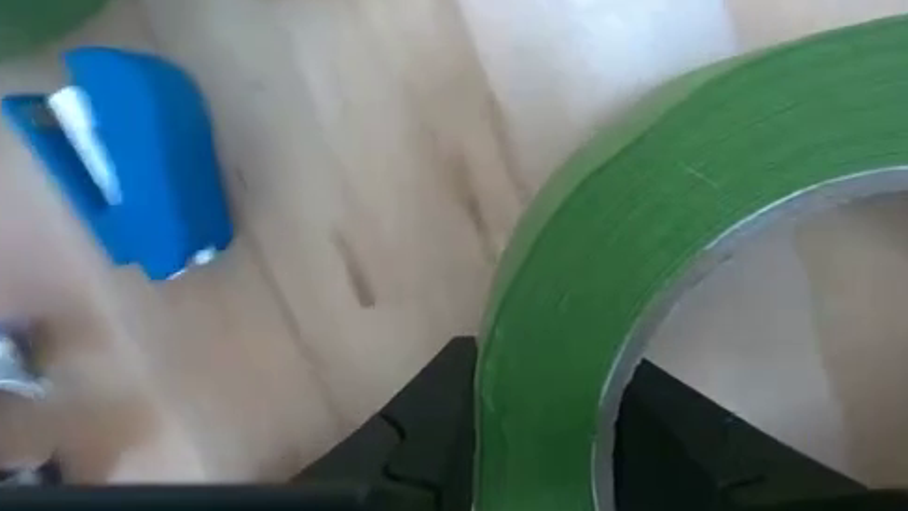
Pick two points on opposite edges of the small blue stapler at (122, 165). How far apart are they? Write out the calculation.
True span ≈ 2.8 cm
Opposite edges: (71, 204), (206, 104)
Span in pixels = sqrt((206 - 71)^2 + (204 - 104)^2) = 168 px
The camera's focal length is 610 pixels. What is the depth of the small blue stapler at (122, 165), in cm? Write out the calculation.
Depth = focal length * true span / span in pixels = 610 * 2.8 / 168 = 10.2 cm
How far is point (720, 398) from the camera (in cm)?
12.2
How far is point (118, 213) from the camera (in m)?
0.10
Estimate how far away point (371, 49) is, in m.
0.11
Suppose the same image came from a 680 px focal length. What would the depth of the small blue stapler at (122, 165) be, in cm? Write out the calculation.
Depth = focal length * true span / span in pixels = 680 * 2.8 / 168 = 11.3 cm
